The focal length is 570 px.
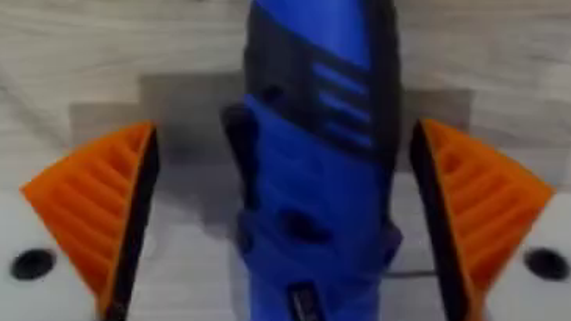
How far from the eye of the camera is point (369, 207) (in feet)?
0.594

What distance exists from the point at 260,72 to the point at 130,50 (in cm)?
5.3

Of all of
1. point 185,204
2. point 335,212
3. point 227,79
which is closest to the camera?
point 335,212

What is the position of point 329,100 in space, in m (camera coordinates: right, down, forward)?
(0.012, -0.017, 0.164)

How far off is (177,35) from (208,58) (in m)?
0.013

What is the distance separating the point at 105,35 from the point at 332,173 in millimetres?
89

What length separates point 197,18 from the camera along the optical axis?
18.8cm

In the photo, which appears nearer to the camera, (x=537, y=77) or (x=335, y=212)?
(x=335, y=212)

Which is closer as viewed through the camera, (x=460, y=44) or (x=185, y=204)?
(x=460, y=44)

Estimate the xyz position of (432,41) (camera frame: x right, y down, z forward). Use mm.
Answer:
(51, -41, 196)

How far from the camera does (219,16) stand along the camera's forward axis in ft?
0.616

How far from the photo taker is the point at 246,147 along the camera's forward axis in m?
0.179

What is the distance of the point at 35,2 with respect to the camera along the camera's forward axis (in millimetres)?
182

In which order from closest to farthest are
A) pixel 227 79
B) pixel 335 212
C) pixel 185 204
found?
pixel 335 212
pixel 227 79
pixel 185 204

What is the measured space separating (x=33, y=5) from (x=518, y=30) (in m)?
0.163

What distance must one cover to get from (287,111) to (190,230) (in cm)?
8.3

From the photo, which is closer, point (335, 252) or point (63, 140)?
point (335, 252)

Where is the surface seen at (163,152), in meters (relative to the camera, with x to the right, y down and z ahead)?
(-0.045, -0.003, 0.210)

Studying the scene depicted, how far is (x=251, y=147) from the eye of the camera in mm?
178

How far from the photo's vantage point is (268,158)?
0.575 ft

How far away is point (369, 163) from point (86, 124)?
0.335 feet

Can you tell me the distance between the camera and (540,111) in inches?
8.29

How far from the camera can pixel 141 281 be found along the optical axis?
0.238 meters
